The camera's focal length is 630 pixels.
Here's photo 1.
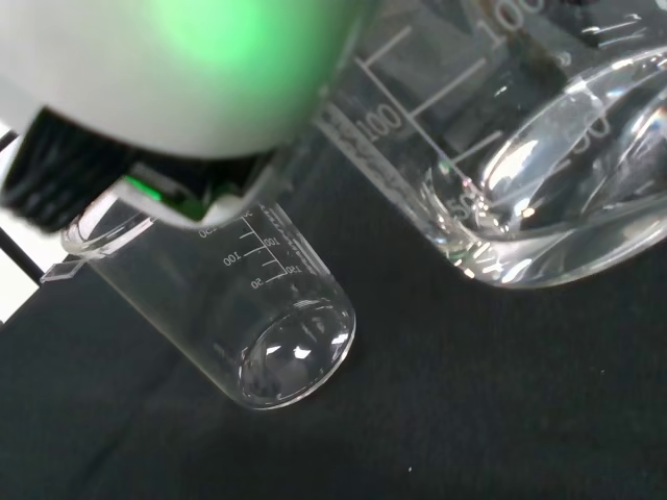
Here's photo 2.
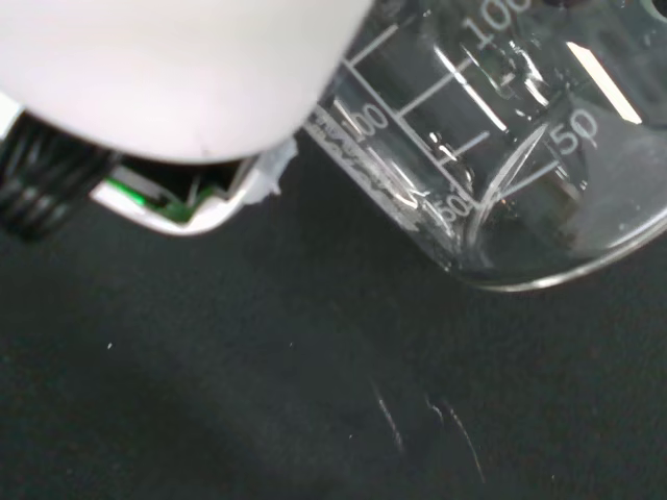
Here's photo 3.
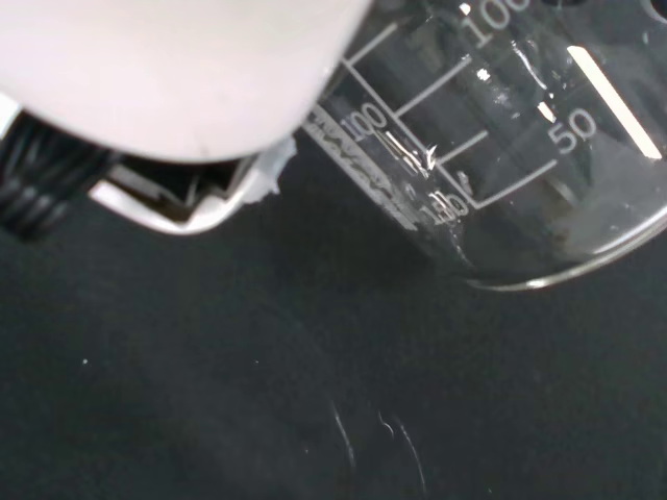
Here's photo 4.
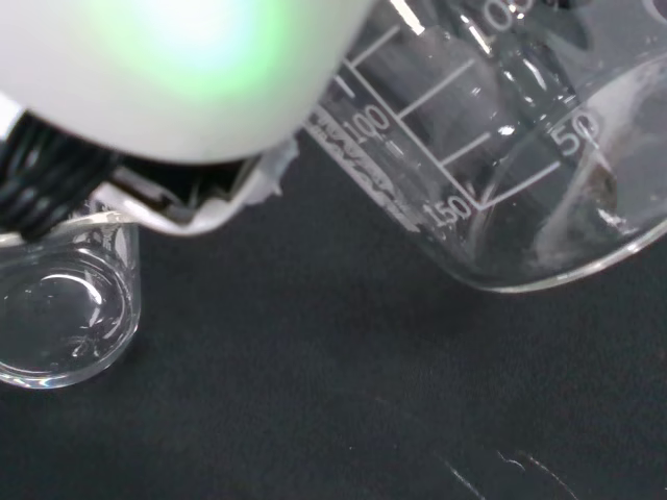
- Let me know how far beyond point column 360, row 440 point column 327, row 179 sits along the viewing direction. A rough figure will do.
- 0.07 m
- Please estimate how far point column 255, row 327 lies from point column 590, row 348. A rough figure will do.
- 0.15 m
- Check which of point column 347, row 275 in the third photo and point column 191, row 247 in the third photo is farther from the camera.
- point column 347, row 275 in the third photo
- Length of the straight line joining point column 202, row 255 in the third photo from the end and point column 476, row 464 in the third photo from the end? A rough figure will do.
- 0.13 m
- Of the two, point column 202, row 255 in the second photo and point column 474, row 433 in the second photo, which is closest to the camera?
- point column 202, row 255 in the second photo
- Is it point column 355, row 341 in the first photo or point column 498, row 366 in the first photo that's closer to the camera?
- point column 498, row 366 in the first photo
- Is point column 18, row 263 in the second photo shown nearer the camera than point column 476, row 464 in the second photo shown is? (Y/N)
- Y
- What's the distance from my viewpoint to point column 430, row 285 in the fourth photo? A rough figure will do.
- 0.29 m
